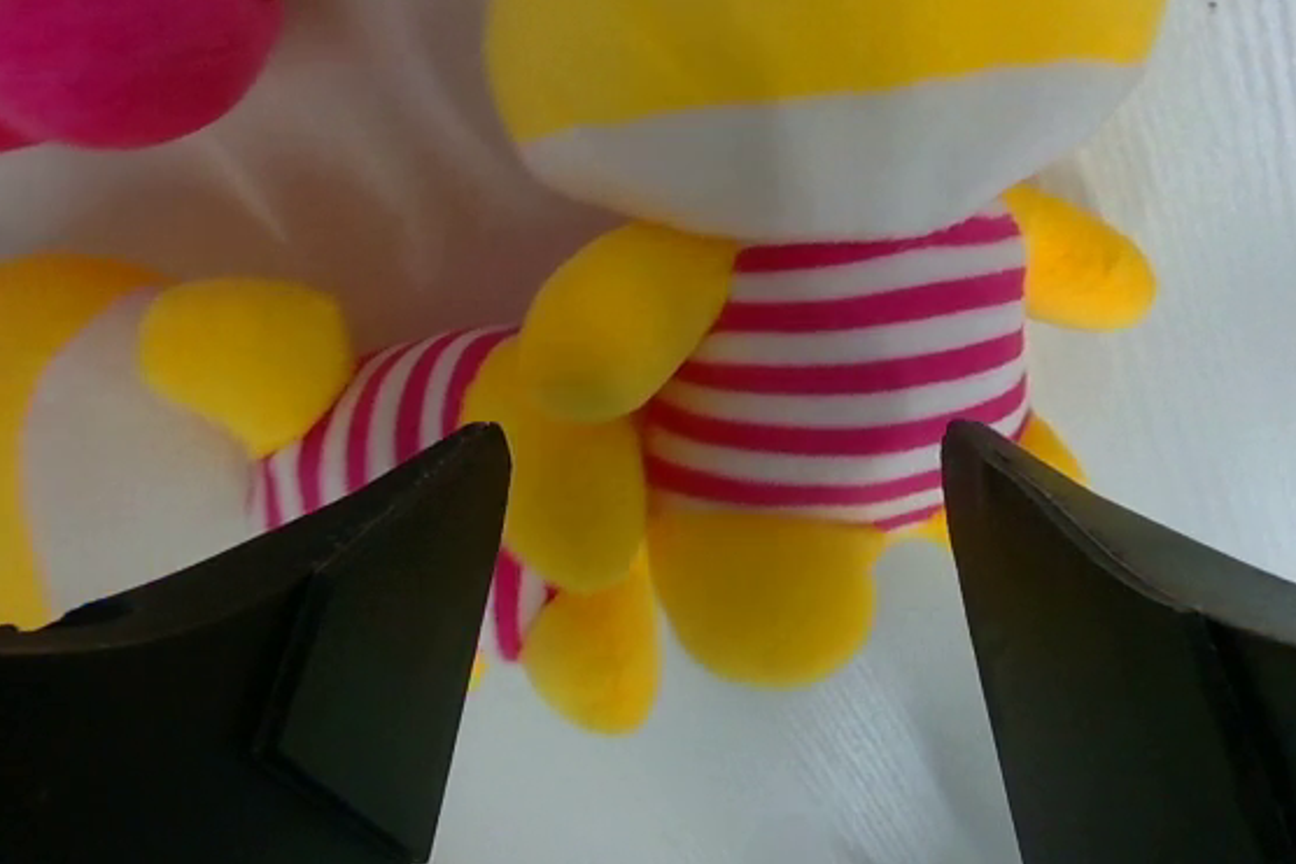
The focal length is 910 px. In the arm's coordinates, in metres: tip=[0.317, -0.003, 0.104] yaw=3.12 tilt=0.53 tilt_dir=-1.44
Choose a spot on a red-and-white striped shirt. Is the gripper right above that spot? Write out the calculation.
Red-and-white striped shirt: at (814, 404)
Spot straight below the gripper: (731, 402)
Gap right in the image ≈ 0.015 m
Gap up in the image ≈ 0.001 m
Image right, in the arm's axes = (cos(yaw), sin(yaw)) = (cos(3.12), sin(3.12)) = (-1.000, 0.022)
Image up, in the arm's axes = (-sin(yaw), cos(yaw)) = (-0.022, -1.000)
Move = gap right * image right + gap up * image up = 0.015 * (-1.000, 0.022) + 0.001 * (-0.022, -1.000) = (-0.015, -0.001) m
Goal = tip + move = (0.317, -0.003) + (-0.015, -0.001) = (0.302, -0.004) m
Distance to move = sqrt((-0.015)^2 + (-0.001)^2) = 0.015 m
Lined up (within 0.02 m)? 0.015 < 0.02, so yes
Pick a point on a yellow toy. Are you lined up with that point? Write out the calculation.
Yellow toy: at (810, 8)
Spot straight below the gripper: (731, 402)
Gap right in the image ≈ 0.013 m
Gap up in the image ≈ 0.068 m
Image right, in the arm's axes = (cos(yaw), sin(yaw)) = (cos(3.12), sin(3.12)) = (-1.000, 0.022)
Image up, in the arm's axes = (-sin(yaw), cos(yaw)) = (-0.022, -1.000)
Move = gap right * image right + gap up * image up = 0.013 * (-1.000, 0.022) + 0.068 * (-0.022, -1.000) = (-0.014, -0.068) m
Goal = tip + move = (0.317, -0.003) + (-0.014, -0.068) = (0.303, -0.071) m
Distance to move = sqrt((-0.014)^2 + (-0.068)^2) = 0.069 m
Lined up (within 0.02 m)? 0.069 >= 0.02, so no
